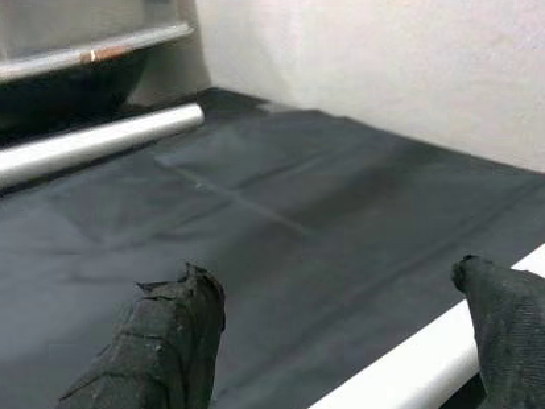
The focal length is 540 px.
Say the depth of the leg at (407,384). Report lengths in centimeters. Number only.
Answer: 24.8
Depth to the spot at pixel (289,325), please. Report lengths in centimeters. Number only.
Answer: 34.7
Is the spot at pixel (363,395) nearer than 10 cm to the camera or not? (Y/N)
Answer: N
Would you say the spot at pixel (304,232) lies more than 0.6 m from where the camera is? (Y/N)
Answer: N
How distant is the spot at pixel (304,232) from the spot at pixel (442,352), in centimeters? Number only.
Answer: 21.0
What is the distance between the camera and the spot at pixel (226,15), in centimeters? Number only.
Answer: 82.5
